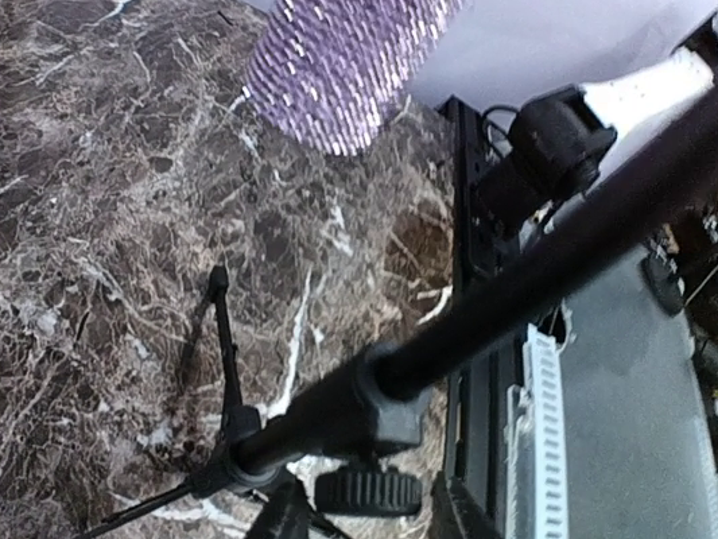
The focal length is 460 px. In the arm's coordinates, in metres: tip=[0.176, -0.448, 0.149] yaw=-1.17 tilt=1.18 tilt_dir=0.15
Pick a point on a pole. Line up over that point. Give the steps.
Pole: at (546, 267)
Going straight down, the gripper lands at: (370, 500)
Gap right in the image ~ -0.009 m (as if seen from straight overhead; perspective puts the point's pixel right of the landing spot)
Gap up in the image ~ 0.019 m
Image right, in the arm's axes = (cos(yaw), sin(yaw)) = (cos(-1.17), sin(-1.17)) = (0.390, -0.921)
Image up, in the arm's axes = (-sin(yaw), cos(yaw)) = (0.921, 0.390)
Move = gap right * image right + gap up * image up = -0.009 * (0.390, -0.921) + 0.019 * (0.921, 0.390) = (0.014, 0.016) m
Target = tip + move = (0.176, -0.448) + (0.014, 0.016) = (0.190, -0.432) m
Length of the move = sqrt(0.014**2 + 0.016**2) = 0.021 m
Lined up before moving (within 0.02 m)? 0.021 >= 0.02, so no
